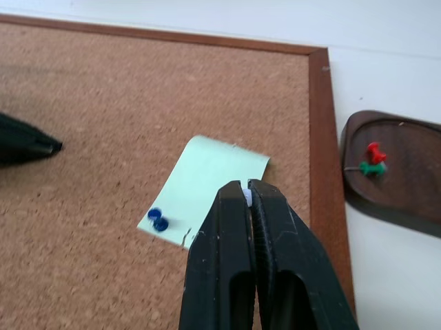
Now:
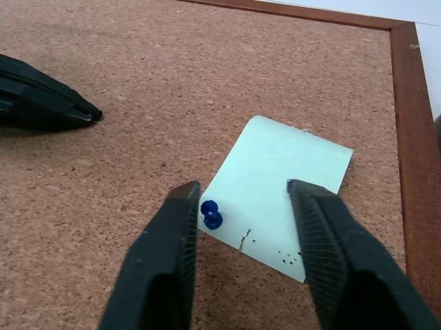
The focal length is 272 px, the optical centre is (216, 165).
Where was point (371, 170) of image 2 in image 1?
[287, 172]
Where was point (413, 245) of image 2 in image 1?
[316, 226]
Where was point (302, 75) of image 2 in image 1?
[235, 98]
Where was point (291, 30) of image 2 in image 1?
[227, 59]
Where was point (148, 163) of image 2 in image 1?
[105, 183]
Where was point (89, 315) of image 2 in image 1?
[59, 312]
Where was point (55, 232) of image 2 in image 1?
[25, 249]
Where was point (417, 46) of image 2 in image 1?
[328, 68]
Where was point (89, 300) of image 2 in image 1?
[58, 299]
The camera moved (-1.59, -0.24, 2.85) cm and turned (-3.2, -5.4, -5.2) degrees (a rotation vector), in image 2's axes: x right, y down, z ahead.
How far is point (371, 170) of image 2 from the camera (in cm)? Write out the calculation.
In image 1: (287, 172)
Lens distortion: small
Without the rotation = (287, 172) rotated by (3.2, 5.4, 5.2) degrees = (315, 165)
Shift in x = 315 − 371 = -56 px
Pixels from centre = 315 − 216 = 99 px
Depth = (focal length × move right − pixels from centre × move ahead) ÷ shift = (272 × (-1.59) − 99 × 2.85) ÷ (-56) = (-432.48 − 282.15) ÷ (-56) = -714.63 ÷ (-56) = 12.8 cm
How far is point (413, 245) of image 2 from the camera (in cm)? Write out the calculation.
In image 1: (316, 226)
Lens distortion: small
Without the rotation = (316, 226) rotated by (3.2, 5.4, 5.2) degrees = (339, 222)
Shift in x = 339 − 413 = -74 px
Pixels from centre = 339 − 216 = 123 px
Depth = (focal length × move right − pixels from centre × move ahead) ÷ shift = (272 × (-1.59) − 123 × 2.85) ÷ (-74) = (-432.48 − 350.55) ÷ (-74) = -783.03 ÷ (-74) = 10.6 cm
